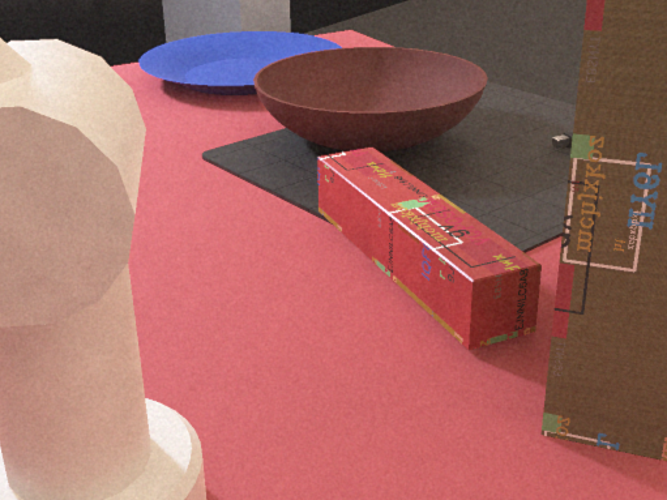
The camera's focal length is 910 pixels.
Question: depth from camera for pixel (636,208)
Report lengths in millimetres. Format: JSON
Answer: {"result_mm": 368}

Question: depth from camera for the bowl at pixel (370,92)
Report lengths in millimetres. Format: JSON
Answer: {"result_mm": 855}

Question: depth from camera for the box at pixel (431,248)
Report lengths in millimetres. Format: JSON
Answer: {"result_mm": 506}

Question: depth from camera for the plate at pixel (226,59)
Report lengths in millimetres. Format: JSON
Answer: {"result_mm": 1026}

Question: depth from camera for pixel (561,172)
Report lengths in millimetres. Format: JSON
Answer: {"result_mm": 713}

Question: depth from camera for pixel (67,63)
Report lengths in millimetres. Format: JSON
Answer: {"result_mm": 311}

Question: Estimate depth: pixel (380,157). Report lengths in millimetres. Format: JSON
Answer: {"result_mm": 630}

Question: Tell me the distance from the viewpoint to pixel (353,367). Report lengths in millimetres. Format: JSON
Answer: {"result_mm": 484}

